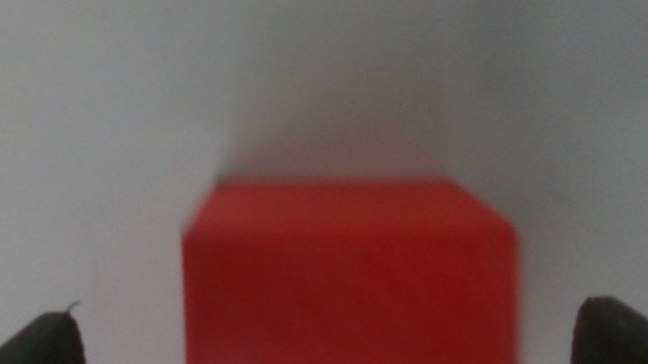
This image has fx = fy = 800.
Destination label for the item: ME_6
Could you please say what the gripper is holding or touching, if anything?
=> Nothing; its fingers are open.
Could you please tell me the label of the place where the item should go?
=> ME_6
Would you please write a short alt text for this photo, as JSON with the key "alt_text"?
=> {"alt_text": "Blurry close-up of a red block on a plain gray surface, with dark gripper tips at the lower corners."}
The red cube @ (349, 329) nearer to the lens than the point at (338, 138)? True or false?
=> True.
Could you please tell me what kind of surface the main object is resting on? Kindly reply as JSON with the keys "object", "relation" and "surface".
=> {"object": "red block", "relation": "on", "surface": "plain light gray surface"}
